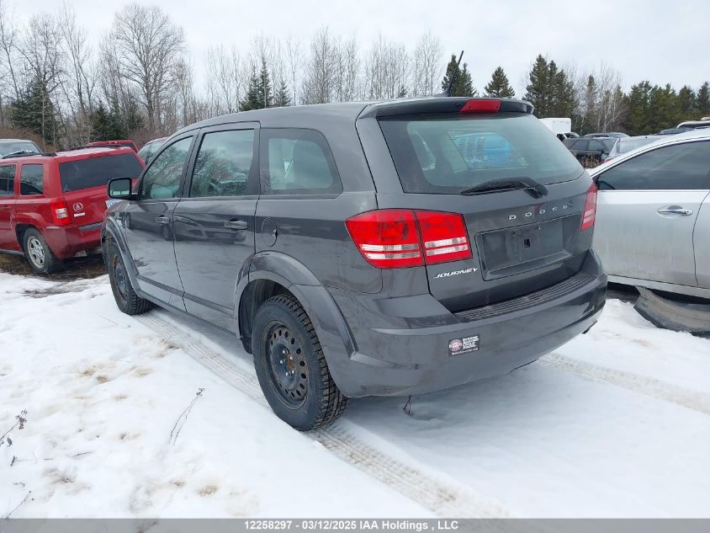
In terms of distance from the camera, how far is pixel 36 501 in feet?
8.30

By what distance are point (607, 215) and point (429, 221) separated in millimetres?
3303

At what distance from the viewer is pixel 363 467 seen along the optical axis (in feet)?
8.94

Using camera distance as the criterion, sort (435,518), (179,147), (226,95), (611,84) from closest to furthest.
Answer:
(435,518) → (179,147) → (226,95) → (611,84)

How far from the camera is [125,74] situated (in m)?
53.2

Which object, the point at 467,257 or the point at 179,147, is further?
the point at 179,147

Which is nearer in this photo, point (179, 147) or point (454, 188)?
point (454, 188)

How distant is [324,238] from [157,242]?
7.47 ft

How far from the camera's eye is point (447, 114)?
2800 millimetres

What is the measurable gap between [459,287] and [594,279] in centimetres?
113

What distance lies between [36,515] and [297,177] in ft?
6.92

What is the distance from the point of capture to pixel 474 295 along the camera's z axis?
254 centimetres

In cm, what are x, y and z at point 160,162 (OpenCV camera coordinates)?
(-169, -90, 450)

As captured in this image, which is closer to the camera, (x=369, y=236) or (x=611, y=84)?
(x=369, y=236)

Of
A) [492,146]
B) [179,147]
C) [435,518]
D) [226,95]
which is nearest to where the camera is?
[435,518]

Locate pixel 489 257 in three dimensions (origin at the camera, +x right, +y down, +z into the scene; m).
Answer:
(0.66, -0.05, 2.56)

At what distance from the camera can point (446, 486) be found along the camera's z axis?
2.53 metres

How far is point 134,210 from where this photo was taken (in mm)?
4728

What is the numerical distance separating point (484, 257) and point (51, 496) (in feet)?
8.00

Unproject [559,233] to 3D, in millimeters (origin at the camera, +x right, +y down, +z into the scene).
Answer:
(1156, -185, 2923)

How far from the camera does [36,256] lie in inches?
303

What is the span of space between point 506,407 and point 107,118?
41269 mm

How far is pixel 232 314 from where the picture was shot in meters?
3.52
